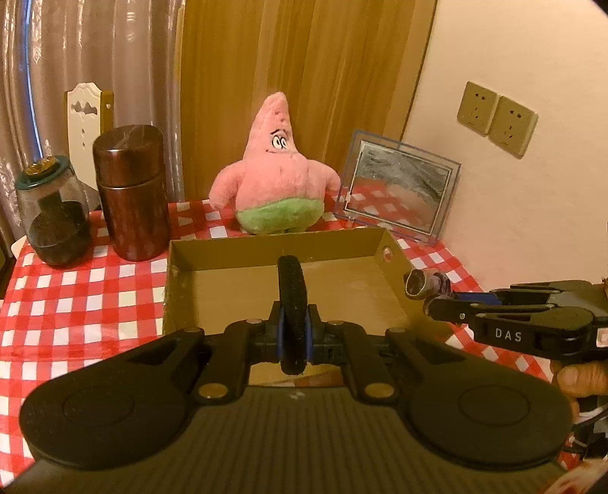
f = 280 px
What's nearer the camera in this picture, the brown box at pixel (227, 289) or the spot at (361, 55)?
the brown box at pixel (227, 289)
The black round puff at pixel (290, 293) — depth?
12.9 centimeters
Which sits closer to the camera, the spot at (221, 222) or the spot at (270, 331), in this frame?
the spot at (270, 331)
Need depth of the spot at (157, 284) from the camera.
35.4 centimeters
Tell me how far into the scene the spot at (117, 351) sits, measured from the camera.
26.5 centimeters
